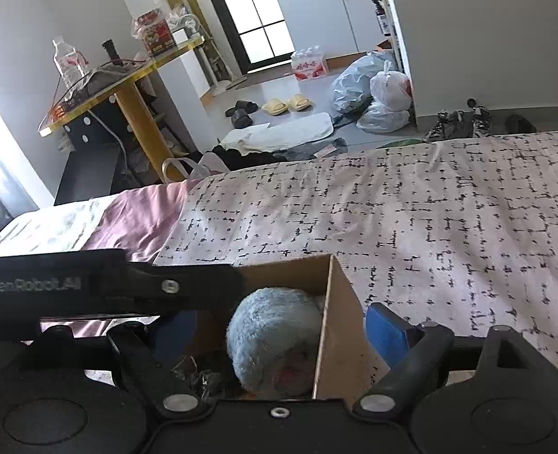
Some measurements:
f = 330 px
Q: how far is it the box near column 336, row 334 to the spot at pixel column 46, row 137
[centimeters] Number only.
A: 171.8
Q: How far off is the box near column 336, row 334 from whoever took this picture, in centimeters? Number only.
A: 21.8
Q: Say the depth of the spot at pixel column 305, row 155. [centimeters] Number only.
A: 155.1
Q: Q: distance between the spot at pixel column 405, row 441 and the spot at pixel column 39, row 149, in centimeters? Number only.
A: 179.8
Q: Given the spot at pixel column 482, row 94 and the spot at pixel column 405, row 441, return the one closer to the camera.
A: spot at pixel column 405, row 441
